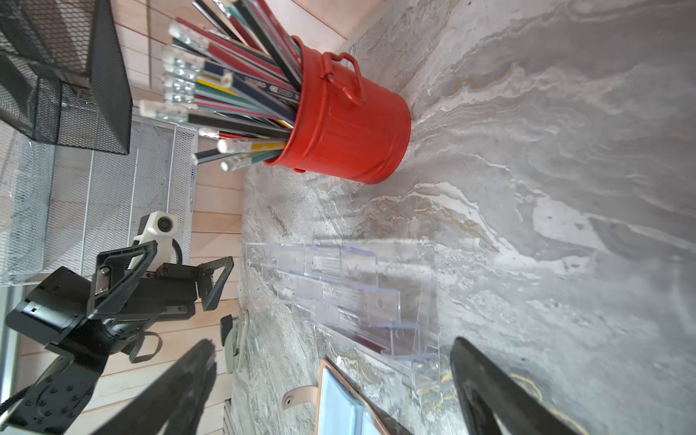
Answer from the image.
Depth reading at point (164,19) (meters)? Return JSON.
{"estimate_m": 0.357}
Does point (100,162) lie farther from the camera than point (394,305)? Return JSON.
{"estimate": true}
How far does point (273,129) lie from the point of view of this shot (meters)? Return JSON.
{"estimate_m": 0.163}
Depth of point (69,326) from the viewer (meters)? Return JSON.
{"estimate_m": 0.296}
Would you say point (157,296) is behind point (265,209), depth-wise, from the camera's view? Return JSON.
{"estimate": false}
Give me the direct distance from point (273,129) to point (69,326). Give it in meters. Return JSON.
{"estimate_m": 0.360}
